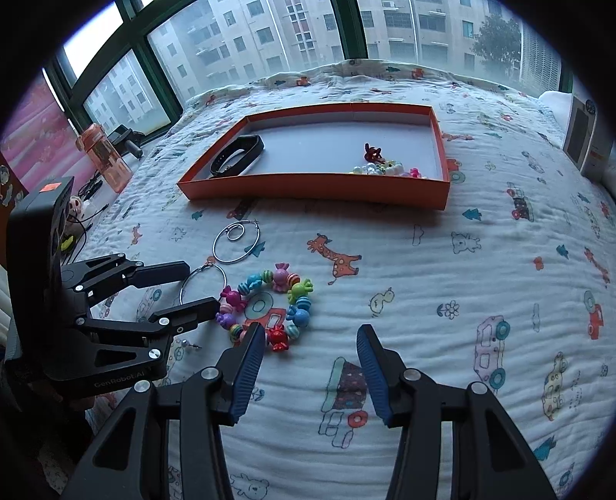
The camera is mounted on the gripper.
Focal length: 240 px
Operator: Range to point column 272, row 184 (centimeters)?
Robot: The camera is 20.9cm from point column 272, row 184.
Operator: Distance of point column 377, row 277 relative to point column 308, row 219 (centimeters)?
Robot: roughly 8.2cm
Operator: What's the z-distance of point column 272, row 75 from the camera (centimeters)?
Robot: Depth: 48.3cm.
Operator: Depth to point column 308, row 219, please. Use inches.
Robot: Somewhere near 8.0in.
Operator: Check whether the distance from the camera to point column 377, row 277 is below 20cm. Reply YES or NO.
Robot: YES
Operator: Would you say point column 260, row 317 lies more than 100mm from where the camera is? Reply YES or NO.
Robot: YES
